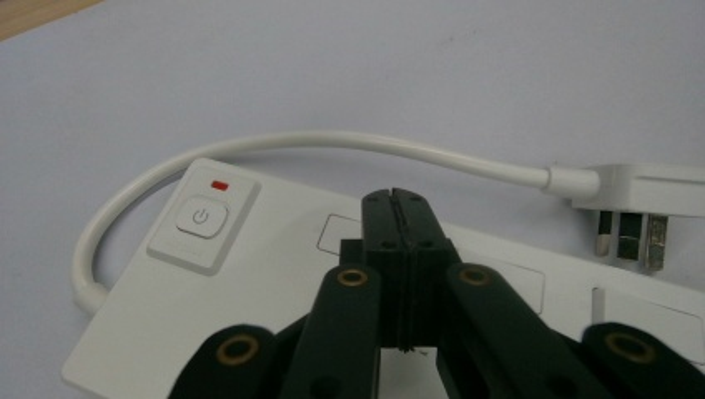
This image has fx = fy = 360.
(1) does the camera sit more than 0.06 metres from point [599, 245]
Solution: yep
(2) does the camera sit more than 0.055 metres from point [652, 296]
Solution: yep
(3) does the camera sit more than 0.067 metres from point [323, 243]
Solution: yep
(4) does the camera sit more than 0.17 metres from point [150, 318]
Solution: nope
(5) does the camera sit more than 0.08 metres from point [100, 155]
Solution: yep
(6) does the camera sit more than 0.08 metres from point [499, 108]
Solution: yep
